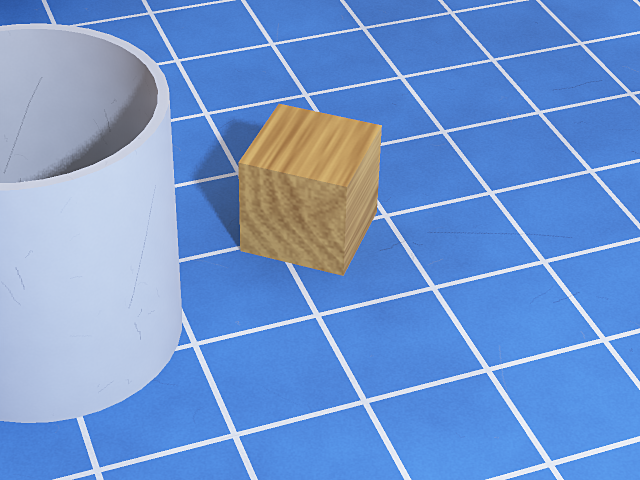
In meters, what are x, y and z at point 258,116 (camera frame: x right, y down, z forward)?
(-0.023, -0.045, 0.507)

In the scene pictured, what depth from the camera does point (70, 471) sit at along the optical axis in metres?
0.372

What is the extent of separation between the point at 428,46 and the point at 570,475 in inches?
8.82

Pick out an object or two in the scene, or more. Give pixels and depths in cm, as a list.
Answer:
- block (309,188): 42.1 cm

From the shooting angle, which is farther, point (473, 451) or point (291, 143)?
point (291, 143)

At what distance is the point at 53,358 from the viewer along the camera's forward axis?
0.372m

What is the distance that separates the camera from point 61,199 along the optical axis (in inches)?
13.43

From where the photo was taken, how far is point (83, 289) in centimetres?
36.1

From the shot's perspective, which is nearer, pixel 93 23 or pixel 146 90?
pixel 146 90

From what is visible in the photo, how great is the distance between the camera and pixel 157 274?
0.382m

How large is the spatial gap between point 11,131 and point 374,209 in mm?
121

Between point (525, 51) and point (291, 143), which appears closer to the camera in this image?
point (291, 143)

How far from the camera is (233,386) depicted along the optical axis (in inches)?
15.69

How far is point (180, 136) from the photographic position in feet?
1.627

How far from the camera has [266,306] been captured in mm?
426

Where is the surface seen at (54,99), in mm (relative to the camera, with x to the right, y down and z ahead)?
(-79, -42, 410)

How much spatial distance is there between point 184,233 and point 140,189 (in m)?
0.095

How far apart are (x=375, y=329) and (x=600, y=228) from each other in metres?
0.092
